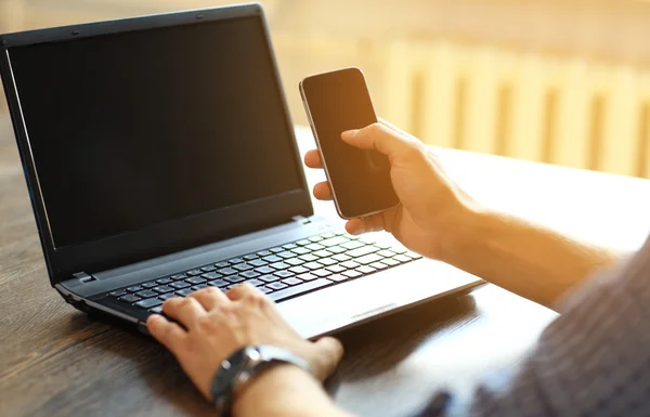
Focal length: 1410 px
Before I do anything, I need to know how wide the smartphone at (340,157) is. [metres] roughly 0.07 m
Judging by the image, how wide do you think the black laptop screen at (153,126) is? [metres] roughly 0.28 m
The laptop keyboard at (276,271), length end to end? [metres] roughly 0.32 m
Tell me the distance from the viewpoint to the smartphone at (340,157). [metres] roughly 1.47 m
